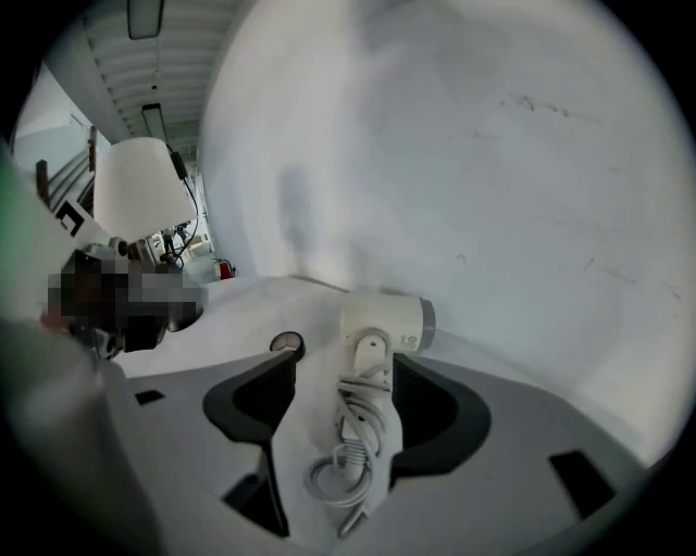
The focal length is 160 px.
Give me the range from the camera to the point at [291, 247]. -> I'd estimate 49.5cm.
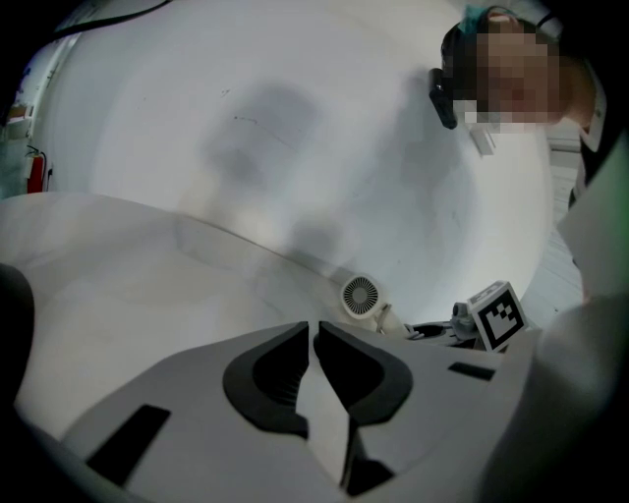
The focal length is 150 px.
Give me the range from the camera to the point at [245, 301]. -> I'd estimate 14.3cm.
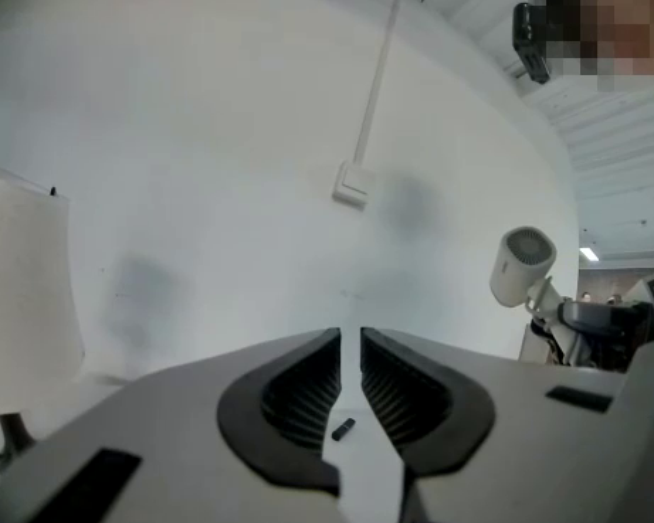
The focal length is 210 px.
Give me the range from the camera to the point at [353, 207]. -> I'd estimate 52.5cm.
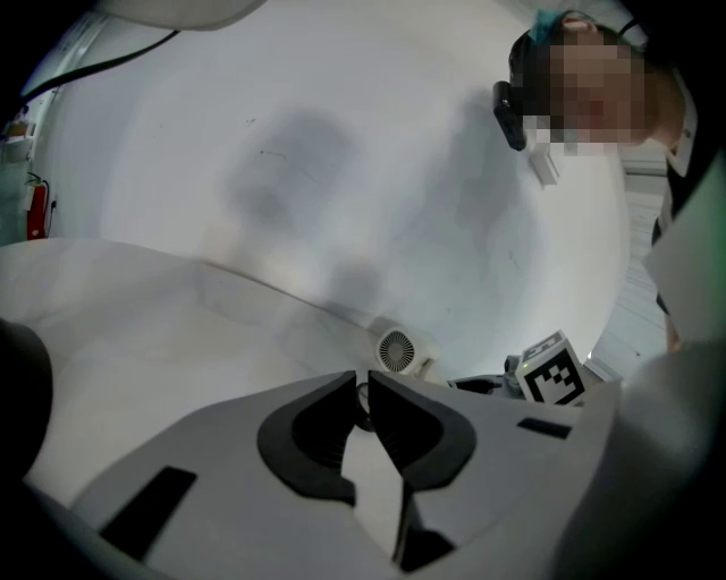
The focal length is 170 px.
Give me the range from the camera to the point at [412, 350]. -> I'd estimate 22.4cm.
